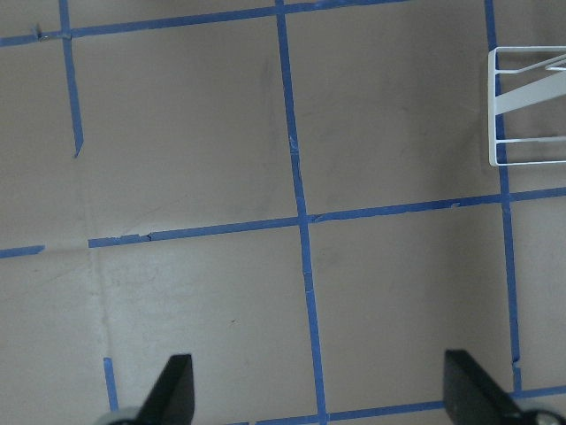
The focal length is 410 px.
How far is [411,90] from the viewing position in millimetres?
468

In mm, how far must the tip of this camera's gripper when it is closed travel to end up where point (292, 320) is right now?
331

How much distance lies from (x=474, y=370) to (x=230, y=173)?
37.8cm

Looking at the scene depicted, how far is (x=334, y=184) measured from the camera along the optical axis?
47.4 cm

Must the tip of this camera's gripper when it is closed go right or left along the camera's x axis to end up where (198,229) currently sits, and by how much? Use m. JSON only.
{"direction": "left", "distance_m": 0.112}

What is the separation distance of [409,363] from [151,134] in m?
0.403

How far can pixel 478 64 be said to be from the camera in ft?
1.533

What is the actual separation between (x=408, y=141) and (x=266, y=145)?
16.2cm

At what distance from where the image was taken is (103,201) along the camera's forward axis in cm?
47.4

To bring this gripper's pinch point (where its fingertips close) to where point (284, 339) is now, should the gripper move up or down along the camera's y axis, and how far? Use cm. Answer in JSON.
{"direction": "down", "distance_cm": 9.2}

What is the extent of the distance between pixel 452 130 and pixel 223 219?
28.2cm

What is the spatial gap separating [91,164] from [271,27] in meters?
0.256

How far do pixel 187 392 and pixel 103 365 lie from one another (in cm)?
41.1

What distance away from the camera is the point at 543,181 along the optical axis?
1.561 feet

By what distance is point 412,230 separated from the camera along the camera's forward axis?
478 millimetres

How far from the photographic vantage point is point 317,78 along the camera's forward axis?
467 millimetres

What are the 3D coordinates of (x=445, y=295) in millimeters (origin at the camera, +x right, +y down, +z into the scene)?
(188, 97, 483)

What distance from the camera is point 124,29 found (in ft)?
1.516

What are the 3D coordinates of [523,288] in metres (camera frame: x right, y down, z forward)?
(0.281, 0.089, 0.483)

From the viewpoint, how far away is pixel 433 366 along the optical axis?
1.601 ft

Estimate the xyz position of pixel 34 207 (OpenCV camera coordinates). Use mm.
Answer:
(-288, -6, 473)

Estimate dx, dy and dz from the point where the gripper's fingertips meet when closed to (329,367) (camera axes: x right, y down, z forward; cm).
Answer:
(4.1, 12.5, 32.7)
